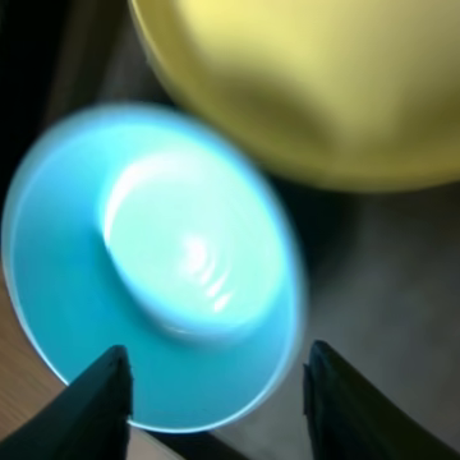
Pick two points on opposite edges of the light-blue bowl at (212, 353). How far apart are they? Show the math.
True size ≈ 12.4 cm
Opposite edges: (14, 178), (295, 355)
Apparent size = √((295 − 14)² + (355 − 178)²) = 332 px
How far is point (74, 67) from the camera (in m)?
0.18
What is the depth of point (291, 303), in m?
0.14
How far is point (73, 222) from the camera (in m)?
0.19
